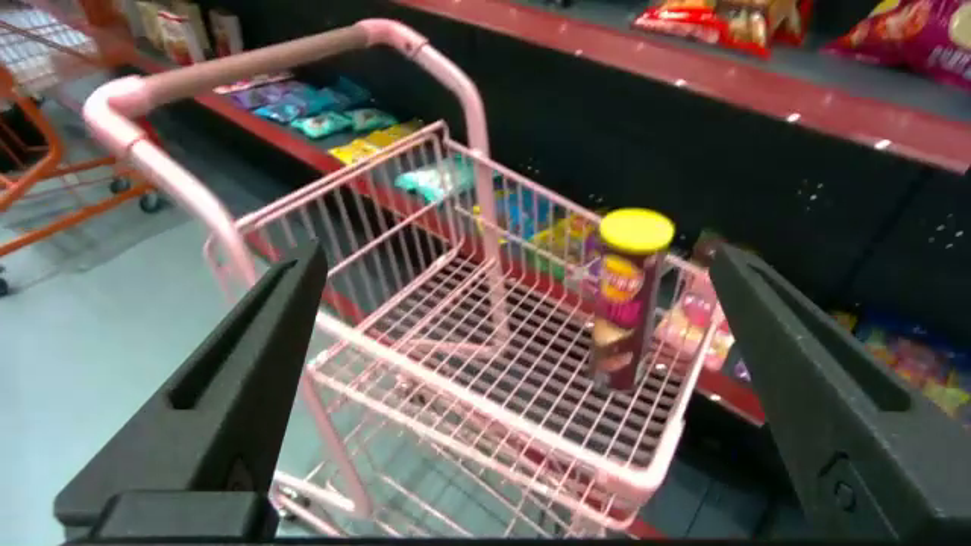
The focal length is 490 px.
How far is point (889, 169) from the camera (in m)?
0.743
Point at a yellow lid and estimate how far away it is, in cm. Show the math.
Pixel: (634, 228)
Opposite edges: (600, 230), (674, 230)
Size in pixels = 674 - 600 = 74 px
Real size ≈ 7.0 cm
Distance from the camera = focal length · real size / size in pixels = 490 · 7.0 / 74 = 46.4 cm
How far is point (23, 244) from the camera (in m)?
1.689
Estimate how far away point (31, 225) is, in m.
1.757
